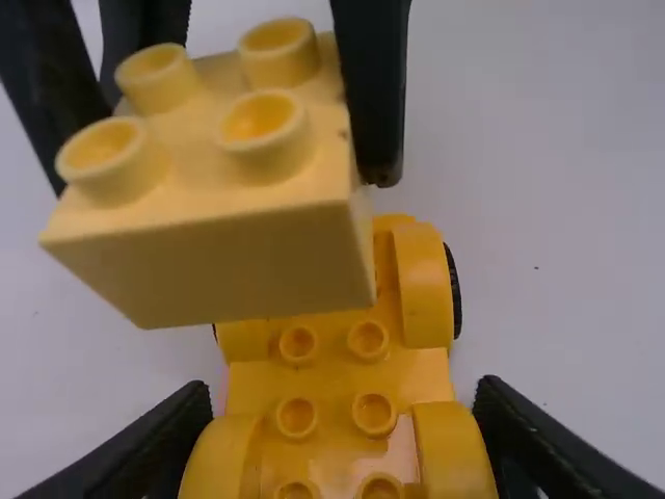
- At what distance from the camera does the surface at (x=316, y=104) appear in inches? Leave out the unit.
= 1.8
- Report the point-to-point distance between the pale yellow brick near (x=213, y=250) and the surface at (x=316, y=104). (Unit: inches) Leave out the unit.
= 0.8
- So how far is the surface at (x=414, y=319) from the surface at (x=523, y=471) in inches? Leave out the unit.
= 1.3
